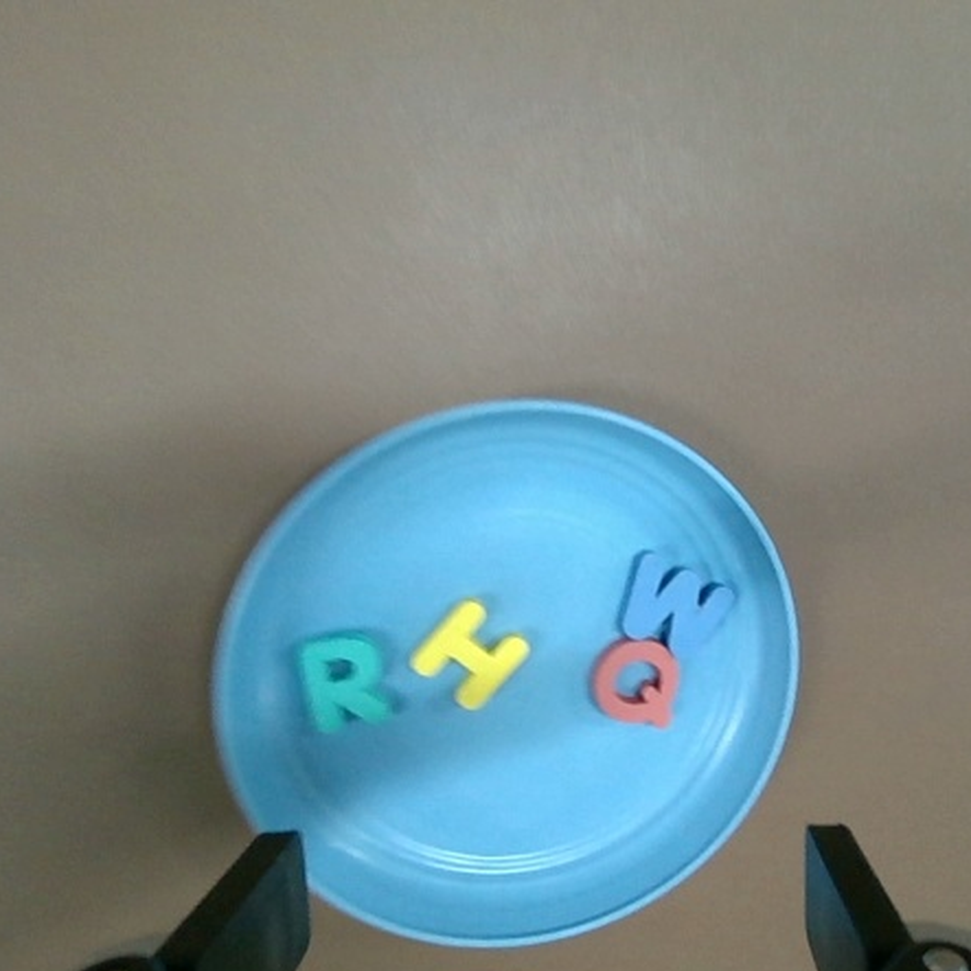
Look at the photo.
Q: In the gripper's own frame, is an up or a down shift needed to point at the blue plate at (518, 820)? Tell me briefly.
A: Move down.
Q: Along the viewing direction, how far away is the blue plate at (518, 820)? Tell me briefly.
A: Depth: 318 mm.
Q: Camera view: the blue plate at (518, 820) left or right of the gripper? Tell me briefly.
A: From what I can see, left.
